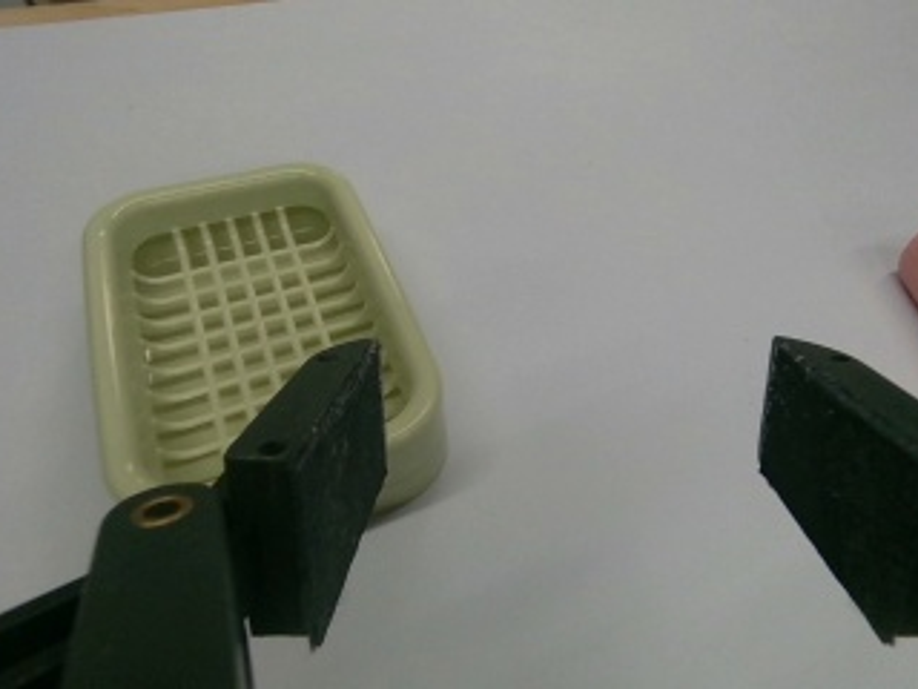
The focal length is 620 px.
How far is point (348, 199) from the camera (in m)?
0.211
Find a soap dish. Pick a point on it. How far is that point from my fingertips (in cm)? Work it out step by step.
Where the fingertips would meet: at (564, 380), depth ≈ 11.2 cm
Soap dish: at (239, 279), depth ≈ 21.2 cm
Forward = object depth - fingertip depth = 21.2 - 11.2 = 10.0 cm
Right of the fingertips ≈ -10.2 cm
Down from the fingertips ≈ -2.8 cm
Straight-line distance = sqrt(forward^2 + right^2 + down^2) = sqrt(10.0^2 + (-10.2)^2 + (-2.8)^2) = 14.6 cm
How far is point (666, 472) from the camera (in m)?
0.193
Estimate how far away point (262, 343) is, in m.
0.190
